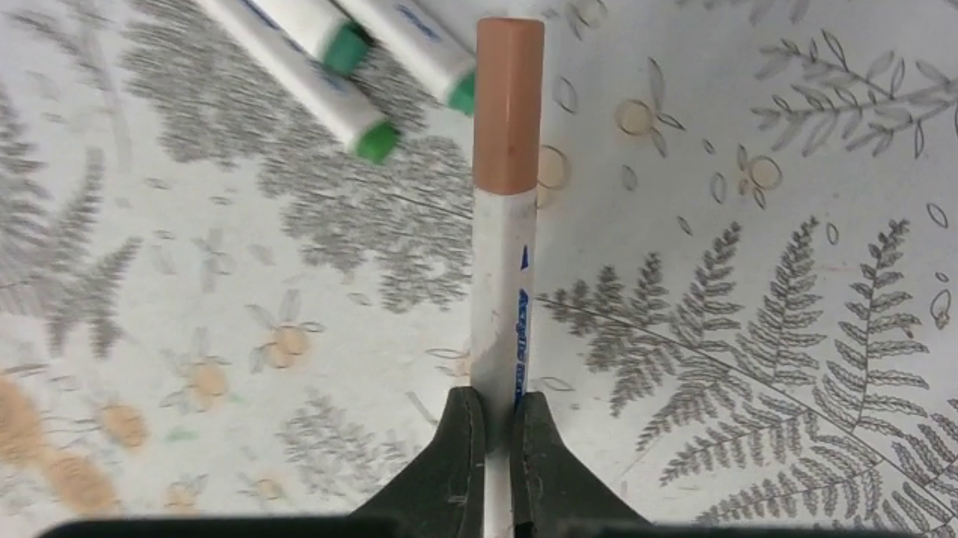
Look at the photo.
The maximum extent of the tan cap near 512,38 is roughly 3.0 cm.
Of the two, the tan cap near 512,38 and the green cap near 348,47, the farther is the green cap.
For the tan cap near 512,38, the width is 1.1 cm.
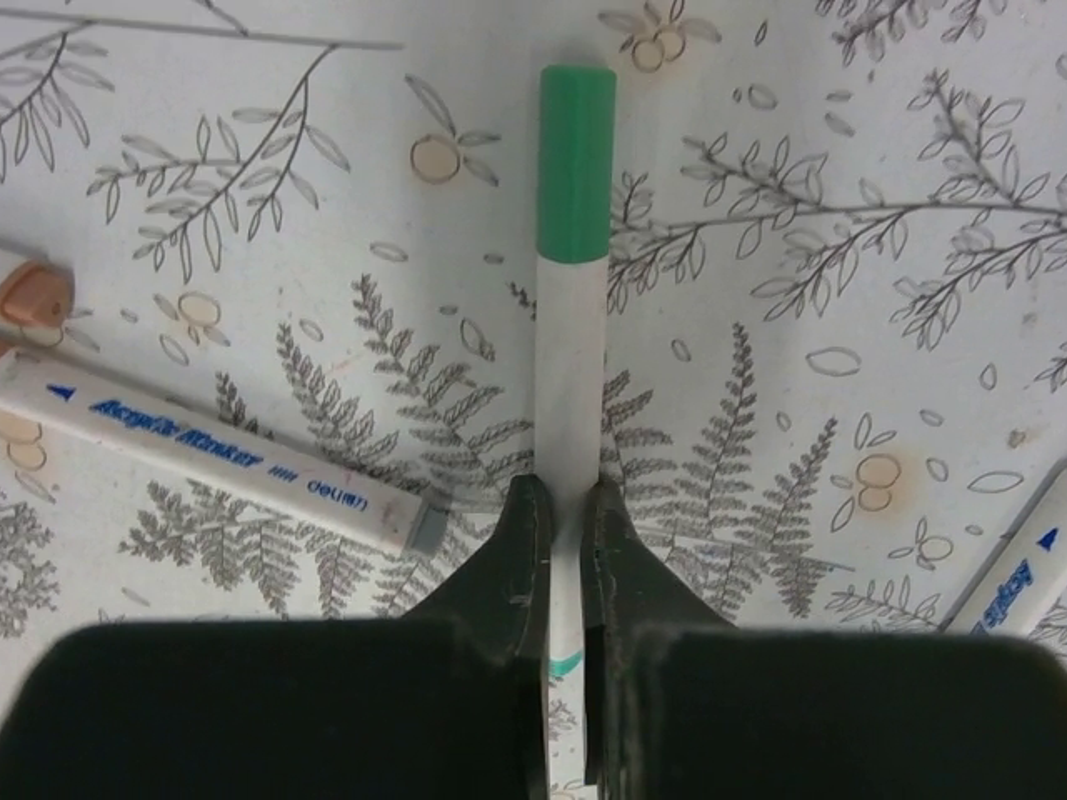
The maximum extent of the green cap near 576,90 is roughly 3.0 cm.
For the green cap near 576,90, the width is 1.2 cm.
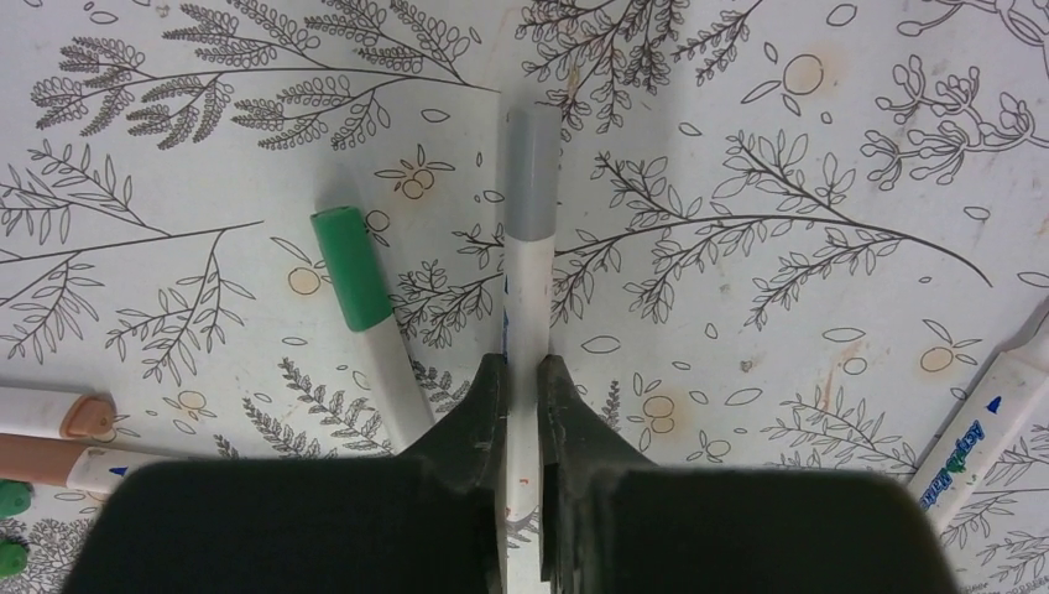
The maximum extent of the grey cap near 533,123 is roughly 3.1 cm.
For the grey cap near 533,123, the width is 1.2 cm.
